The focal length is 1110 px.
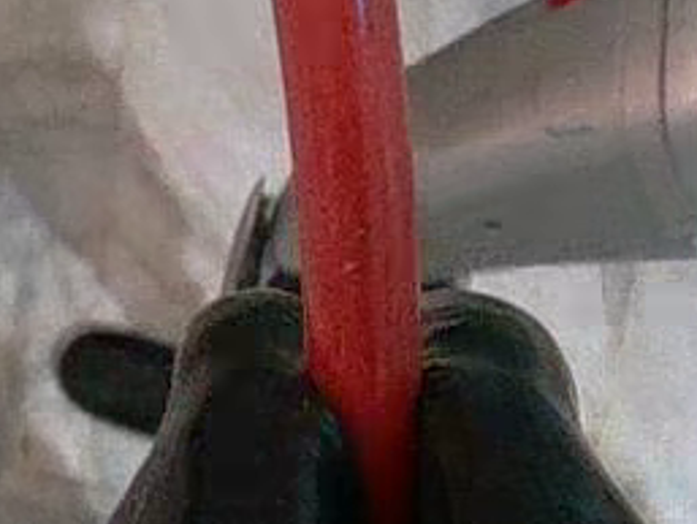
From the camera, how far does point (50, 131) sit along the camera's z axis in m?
0.786

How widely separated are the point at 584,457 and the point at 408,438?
0.47 inches

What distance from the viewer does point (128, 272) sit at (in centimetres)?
77.6

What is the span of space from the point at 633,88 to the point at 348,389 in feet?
0.820

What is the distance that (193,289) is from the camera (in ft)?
2.596

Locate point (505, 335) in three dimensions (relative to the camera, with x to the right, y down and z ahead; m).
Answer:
(0.011, 0.005, 0.082)

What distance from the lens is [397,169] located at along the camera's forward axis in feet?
0.253

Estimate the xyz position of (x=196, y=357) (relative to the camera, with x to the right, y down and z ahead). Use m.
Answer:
(-0.011, 0.007, 0.081)

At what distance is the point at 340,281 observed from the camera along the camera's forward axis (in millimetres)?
76

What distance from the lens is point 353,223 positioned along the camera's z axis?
76 mm

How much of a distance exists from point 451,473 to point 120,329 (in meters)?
0.710

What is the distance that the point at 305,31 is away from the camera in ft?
0.249

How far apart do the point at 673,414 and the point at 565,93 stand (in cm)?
69.0

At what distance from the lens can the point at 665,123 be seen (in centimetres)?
30.2

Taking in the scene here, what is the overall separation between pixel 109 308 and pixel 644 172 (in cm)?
51.7

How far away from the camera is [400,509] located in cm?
7.5

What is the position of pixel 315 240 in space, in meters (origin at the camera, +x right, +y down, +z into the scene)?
(-0.002, -0.001, 0.077)
